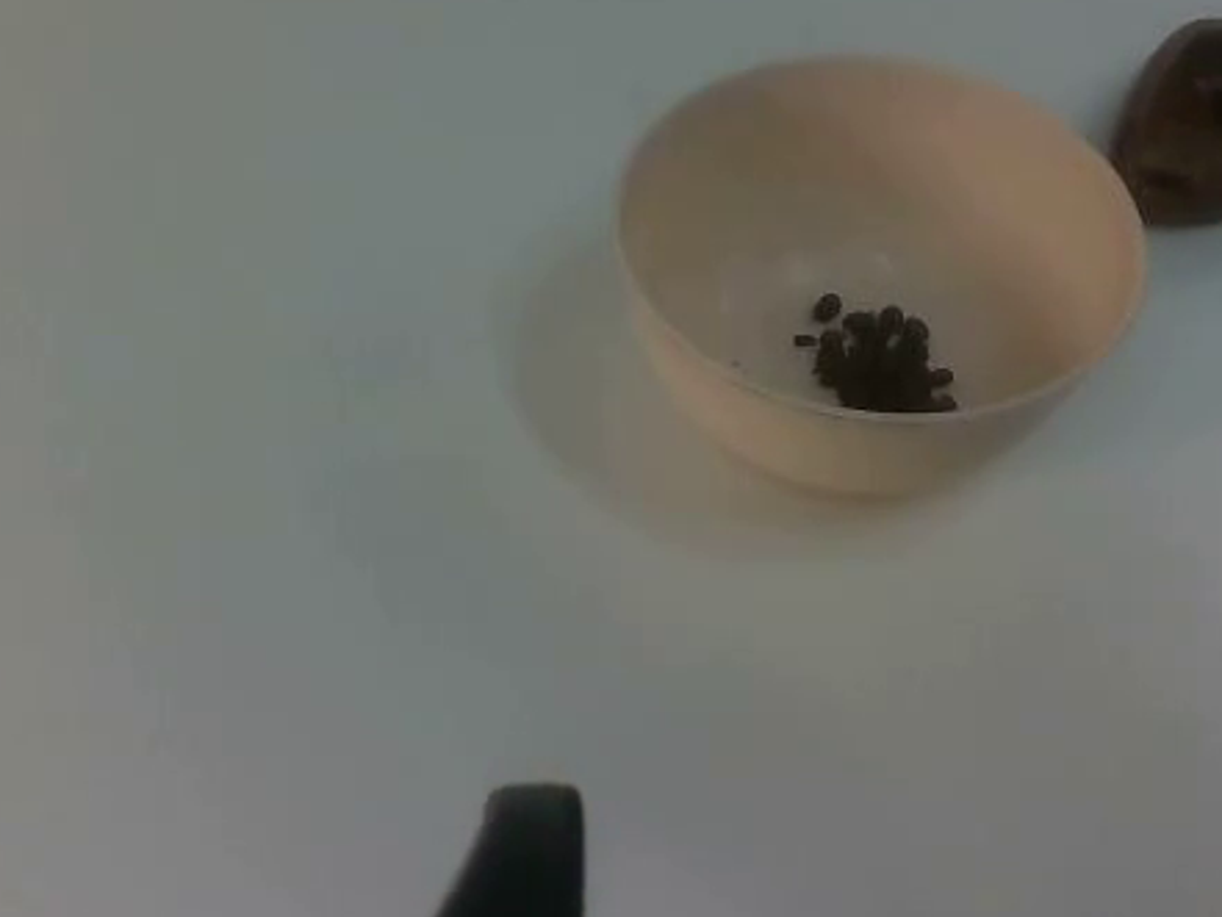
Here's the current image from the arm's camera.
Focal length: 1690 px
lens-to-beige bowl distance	53.1 cm
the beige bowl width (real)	14.0 cm
